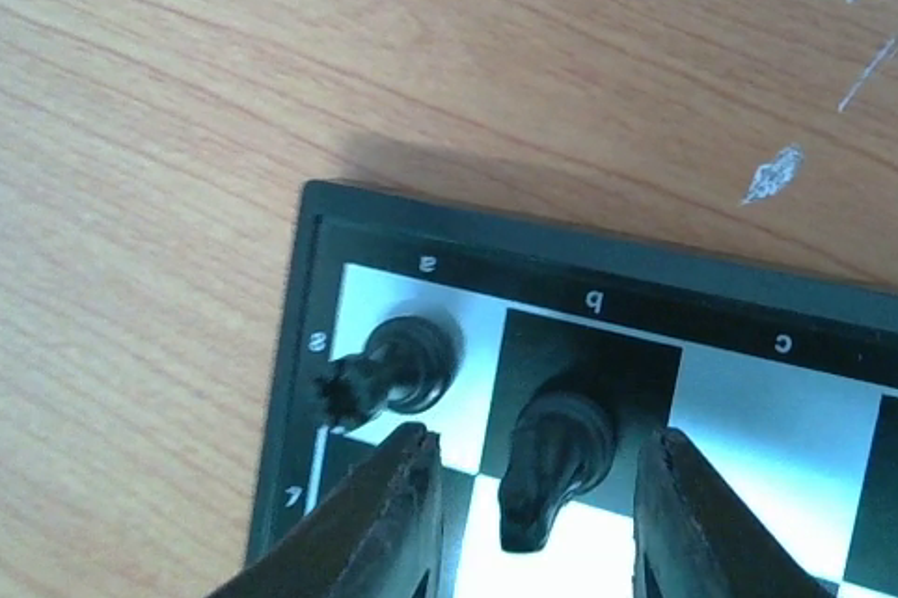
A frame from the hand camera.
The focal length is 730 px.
If the gripper were to line up with the black pawn at (401, 373), would it shift left or right?

left

Give me the range from the camera to the black pawn at (401, 373).

12.3 centimetres

